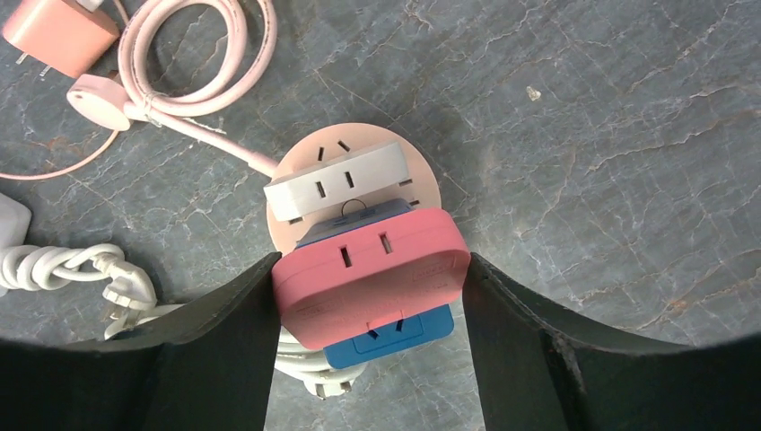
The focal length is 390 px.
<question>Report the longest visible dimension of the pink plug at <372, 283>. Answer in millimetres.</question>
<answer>63 millimetres.</answer>
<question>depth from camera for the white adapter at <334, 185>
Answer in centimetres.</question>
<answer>16 centimetres.</answer>
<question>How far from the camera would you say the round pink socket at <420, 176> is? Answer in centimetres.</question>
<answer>20 centimetres.</answer>
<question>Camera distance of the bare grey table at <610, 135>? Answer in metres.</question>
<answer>0.23 metres.</answer>
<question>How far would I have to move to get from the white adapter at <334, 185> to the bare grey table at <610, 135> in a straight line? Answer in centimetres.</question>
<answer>18 centimetres.</answer>
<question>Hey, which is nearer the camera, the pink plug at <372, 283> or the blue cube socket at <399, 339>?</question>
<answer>The pink plug.</answer>
